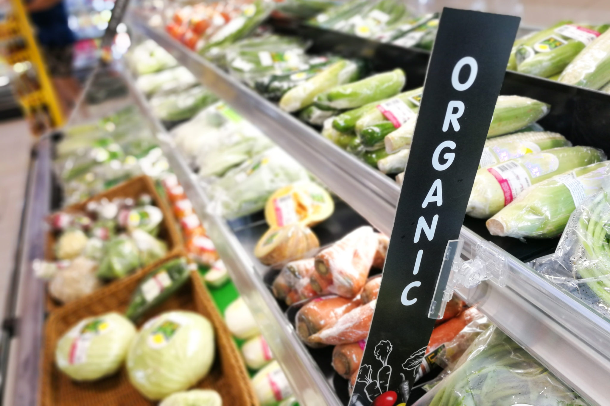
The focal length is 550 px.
- Looking at the green cabbage at x=171, y=354, how wide is it?
- around 6 in
- The plastic-wrapped carrot at x=348, y=262: how wide?
- around 3 in
- Which is closer to where the photo was taken from, the green cabbage at x=171, y=354 or the plastic-wrapped carrot at x=348, y=262?
- the plastic-wrapped carrot
